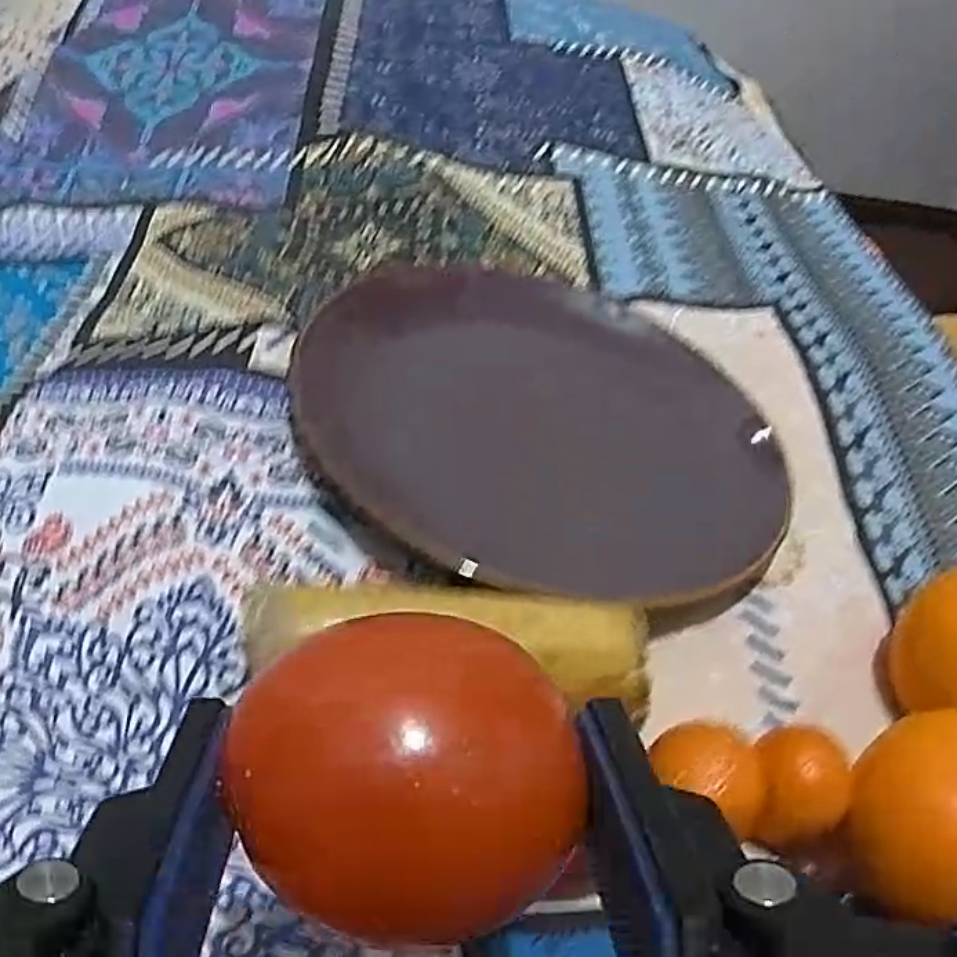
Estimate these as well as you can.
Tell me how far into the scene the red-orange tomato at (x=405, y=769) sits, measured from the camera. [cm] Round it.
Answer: 10 cm
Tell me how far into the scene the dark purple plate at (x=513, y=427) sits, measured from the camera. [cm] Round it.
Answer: 32 cm
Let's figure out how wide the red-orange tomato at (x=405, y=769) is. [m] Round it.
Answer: 0.04 m
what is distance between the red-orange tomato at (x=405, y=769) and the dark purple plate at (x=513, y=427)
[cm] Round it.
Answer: 23 cm
